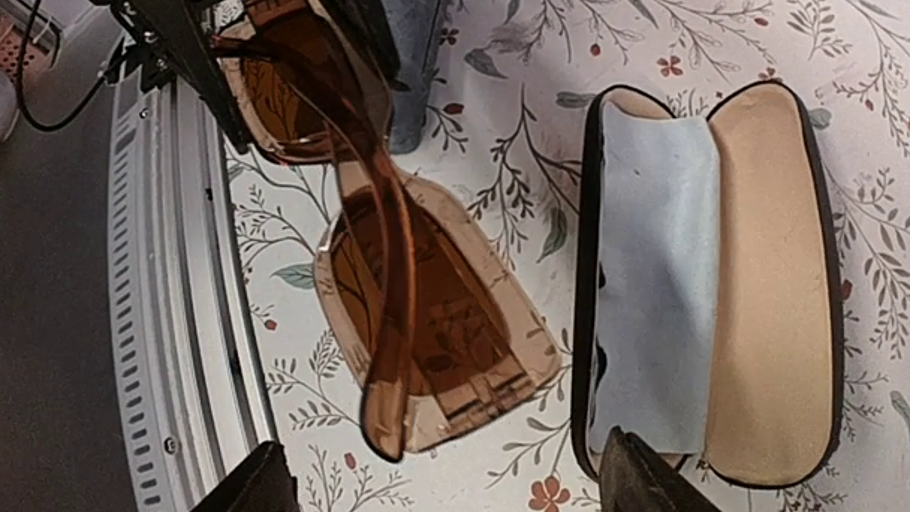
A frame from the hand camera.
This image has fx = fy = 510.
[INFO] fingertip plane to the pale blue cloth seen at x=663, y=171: 12.5 centimeters
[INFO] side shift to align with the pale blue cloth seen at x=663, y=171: 9.3 centimeters to the right
